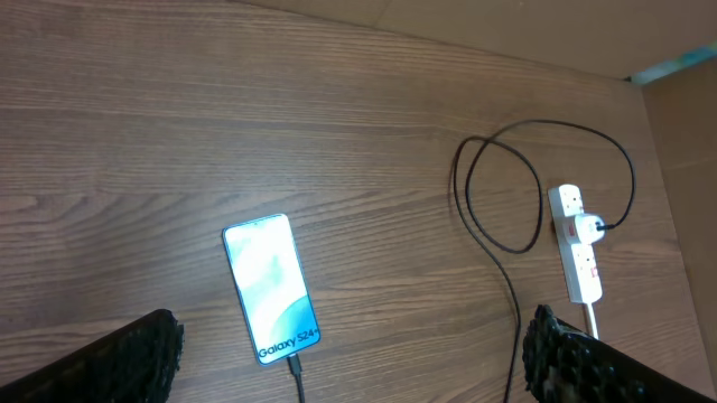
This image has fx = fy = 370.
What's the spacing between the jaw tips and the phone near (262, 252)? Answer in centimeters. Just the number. 34.2
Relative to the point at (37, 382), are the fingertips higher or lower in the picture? higher
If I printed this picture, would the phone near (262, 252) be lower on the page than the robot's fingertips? no
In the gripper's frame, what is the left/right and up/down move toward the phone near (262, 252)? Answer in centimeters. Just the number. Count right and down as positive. [-11.1, 16.4]
